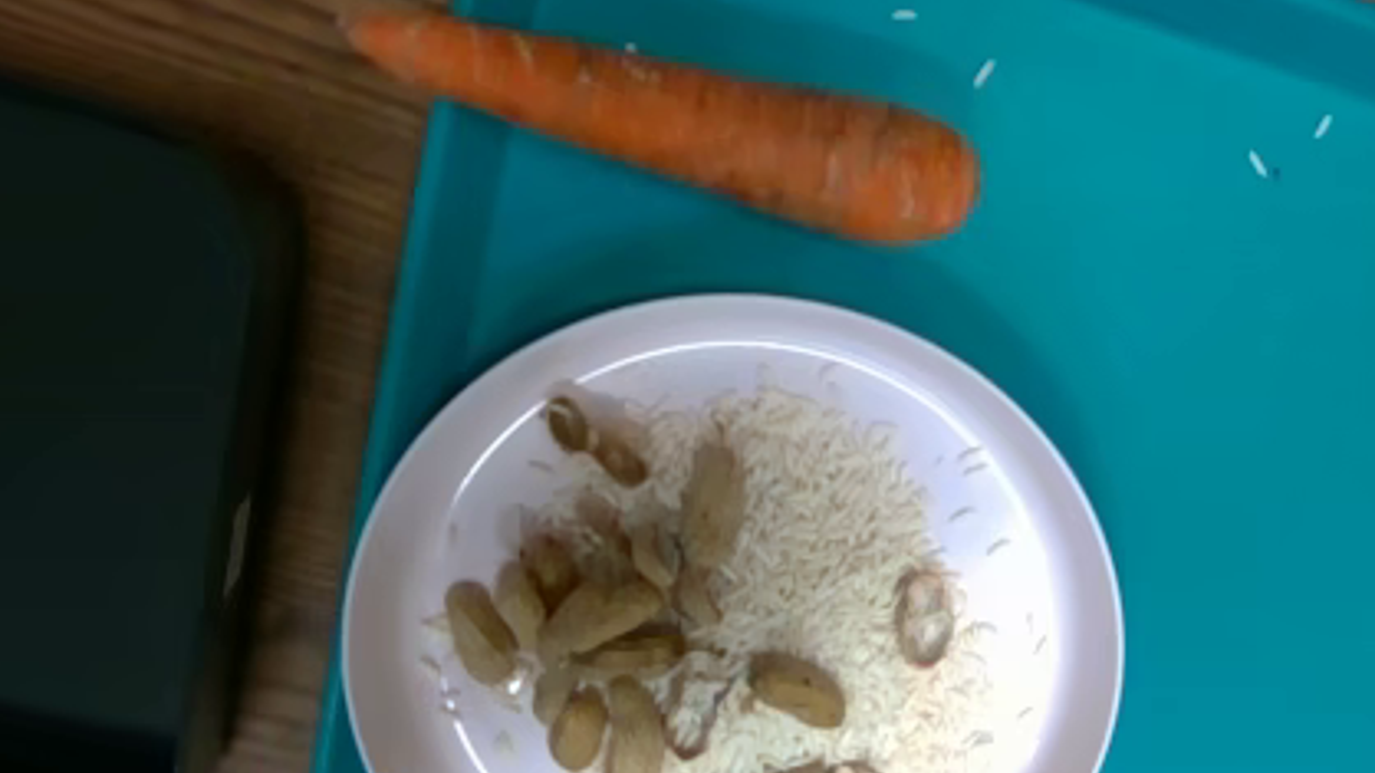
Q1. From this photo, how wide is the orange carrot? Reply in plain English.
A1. That'd be about 0.021m.

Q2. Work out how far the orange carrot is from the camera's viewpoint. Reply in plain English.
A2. 0.217m, roughly.

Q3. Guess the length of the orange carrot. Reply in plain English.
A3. My estimate is 0.120m.

